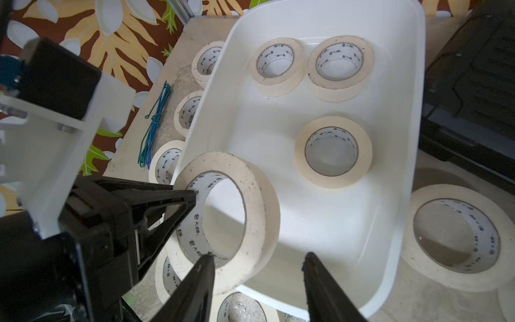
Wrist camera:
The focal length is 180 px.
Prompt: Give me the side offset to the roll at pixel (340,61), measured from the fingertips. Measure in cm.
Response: 17.1 centimetres to the right.

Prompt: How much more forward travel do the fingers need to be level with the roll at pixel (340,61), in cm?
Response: About 35.7 centimetres.

